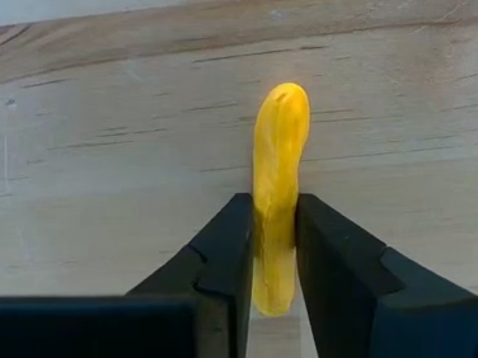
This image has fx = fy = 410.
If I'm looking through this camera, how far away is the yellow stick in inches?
The picture puts the yellow stick at a depth of 3.9 inches.

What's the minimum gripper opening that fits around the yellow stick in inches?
To grasp the yellow stick, the gripper must open about 0.4 inches.

